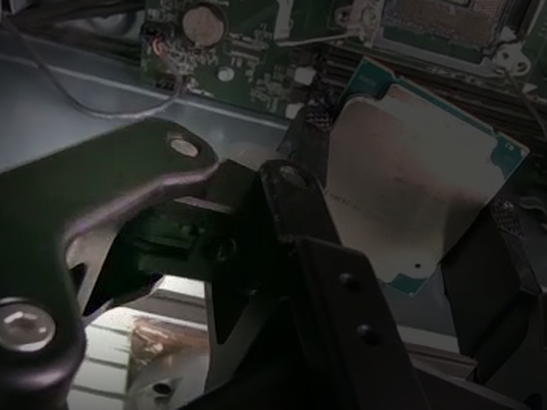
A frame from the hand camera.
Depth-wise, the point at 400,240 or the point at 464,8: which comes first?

The point at 400,240.

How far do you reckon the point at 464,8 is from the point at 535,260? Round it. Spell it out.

Thirteen centimetres.

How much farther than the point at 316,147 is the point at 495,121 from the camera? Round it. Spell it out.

Eighteen centimetres.

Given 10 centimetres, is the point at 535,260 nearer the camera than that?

No.

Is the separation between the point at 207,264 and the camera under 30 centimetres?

Yes.

